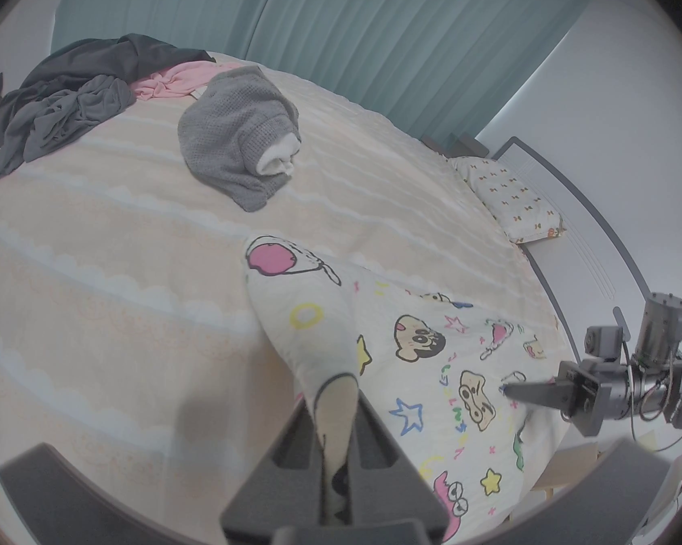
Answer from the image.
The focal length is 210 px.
[request] Distance of the point at (x=410, y=252) from the lens?
[reply] Approximately 0.258 meters
[request] What's the range from the camera to the point at (x=433, y=96)?
[reply] Approximately 1.122 meters
[request] What distance is the point at (x=167, y=226) from the camera at?
[reply] Approximately 0.131 meters
[request] Give me the depth of the point at (x=299, y=228).
[reply] Approximately 0.195 meters
[request] Of the point at (x=401, y=154) and the point at (x=480, y=273), which is a longer way from the camera?
[reply] The point at (x=401, y=154)
